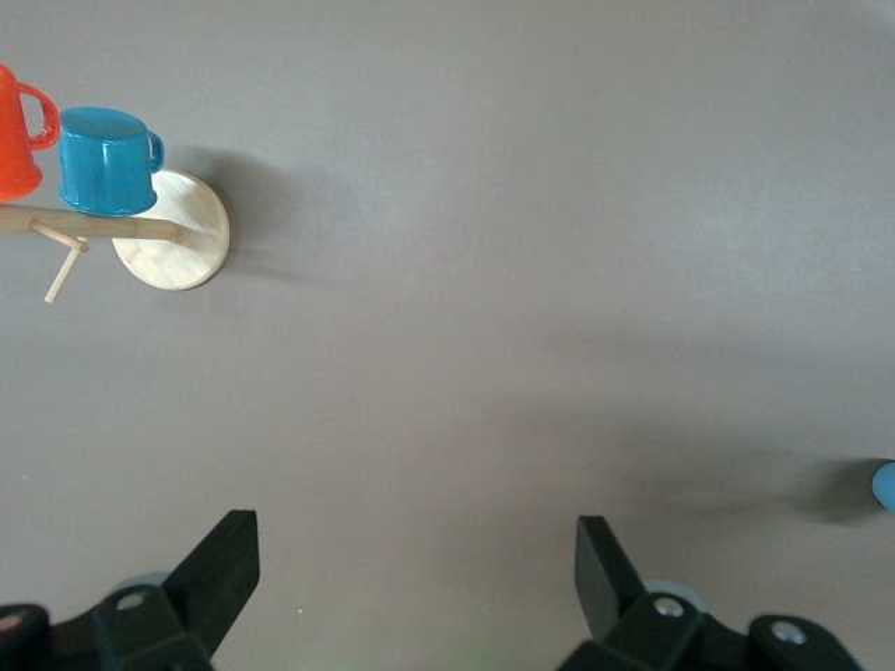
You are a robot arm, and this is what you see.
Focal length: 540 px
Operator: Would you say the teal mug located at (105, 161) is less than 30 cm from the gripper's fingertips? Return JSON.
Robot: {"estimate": false}
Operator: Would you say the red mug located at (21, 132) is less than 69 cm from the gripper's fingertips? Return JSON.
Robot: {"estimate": true}
